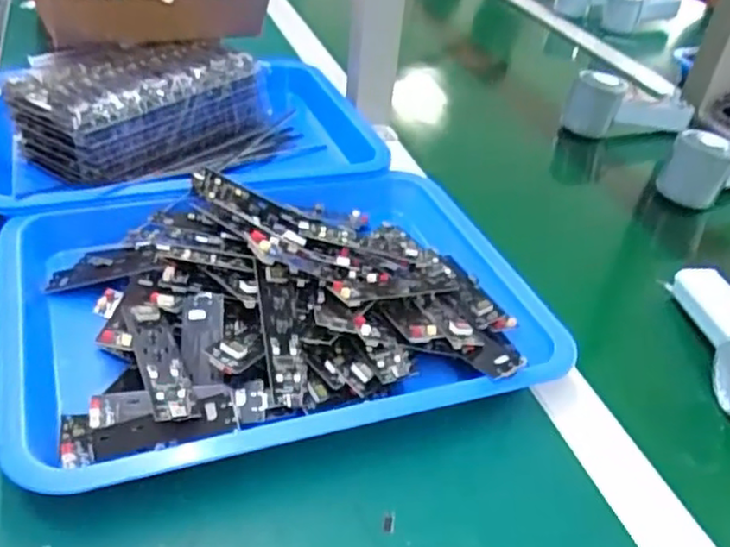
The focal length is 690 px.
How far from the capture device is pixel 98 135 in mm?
530

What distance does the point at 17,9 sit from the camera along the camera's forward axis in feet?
3.267

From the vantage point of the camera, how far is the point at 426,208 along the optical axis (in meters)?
0.576

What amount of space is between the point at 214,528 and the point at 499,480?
0.158 m

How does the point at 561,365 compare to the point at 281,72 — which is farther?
the point at 281,72

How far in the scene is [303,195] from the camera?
569 millimetres

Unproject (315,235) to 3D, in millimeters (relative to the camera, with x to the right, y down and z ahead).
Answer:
(-34, -26, 480)

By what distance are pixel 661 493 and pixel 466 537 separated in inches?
5.05

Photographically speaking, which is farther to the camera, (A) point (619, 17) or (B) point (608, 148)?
(A) point (619, 17)

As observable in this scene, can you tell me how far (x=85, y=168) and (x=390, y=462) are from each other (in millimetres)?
340

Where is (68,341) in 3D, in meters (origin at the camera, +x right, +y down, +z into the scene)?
(-0.187, 0.044, 0.434)

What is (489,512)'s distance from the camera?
36.1cm

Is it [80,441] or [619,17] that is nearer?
[80,441]

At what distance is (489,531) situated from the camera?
0.351 m

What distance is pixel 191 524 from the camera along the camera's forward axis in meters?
0.339

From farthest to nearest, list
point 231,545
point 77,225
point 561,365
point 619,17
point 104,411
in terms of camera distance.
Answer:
point 619,17 → point 77,225 → point 561,365 → point 104,411 → point 231,545

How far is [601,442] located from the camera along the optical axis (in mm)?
420

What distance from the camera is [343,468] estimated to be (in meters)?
0.381

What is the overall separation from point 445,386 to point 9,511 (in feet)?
0.776

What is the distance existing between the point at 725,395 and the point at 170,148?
0.472 metres

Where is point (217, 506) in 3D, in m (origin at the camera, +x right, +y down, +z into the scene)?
(-0.077, 0.121, 0.351)

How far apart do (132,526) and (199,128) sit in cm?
38.4

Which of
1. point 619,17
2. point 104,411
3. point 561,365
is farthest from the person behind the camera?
point 619,17
